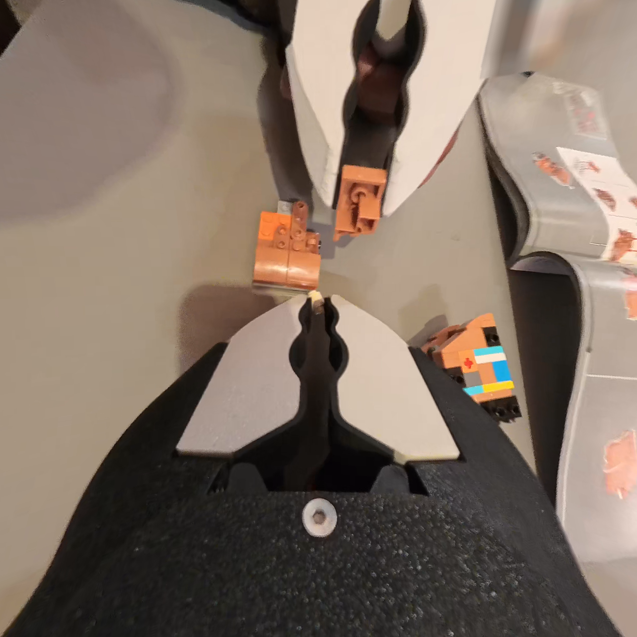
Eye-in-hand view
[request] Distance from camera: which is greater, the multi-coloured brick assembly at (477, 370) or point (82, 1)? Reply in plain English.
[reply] Between the multi-coloured brick assembly at (477, 370) and point (82, 1), the more distant from the lens is point (82, 1).
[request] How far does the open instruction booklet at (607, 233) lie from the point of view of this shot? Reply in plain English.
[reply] The open instruction booklet at (607, 233) is at a depth of 187 millimetres.
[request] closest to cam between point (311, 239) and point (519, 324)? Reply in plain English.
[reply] Checking point (311, 239) against point (519, 324), the one with less depth is point (311, 239).
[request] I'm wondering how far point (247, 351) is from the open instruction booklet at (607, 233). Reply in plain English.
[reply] A string stretched from the open instruction booklet at (607, 233) to point (247, 351) would measure 241 millimetres.
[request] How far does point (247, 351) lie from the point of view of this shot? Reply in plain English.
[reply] Point (247, 351) has a depth from the camera of 92 millimetres.
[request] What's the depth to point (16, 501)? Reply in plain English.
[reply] Looking through the camera, point (16, 501) is about 111 millimetres away.
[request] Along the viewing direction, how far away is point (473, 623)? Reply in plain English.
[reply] Seen from the camera, point (473, 623) lies at a depth of 40 millimetres.
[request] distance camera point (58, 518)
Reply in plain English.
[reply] The z-distance from the camera to point (58, 518) is 113 millimetres.
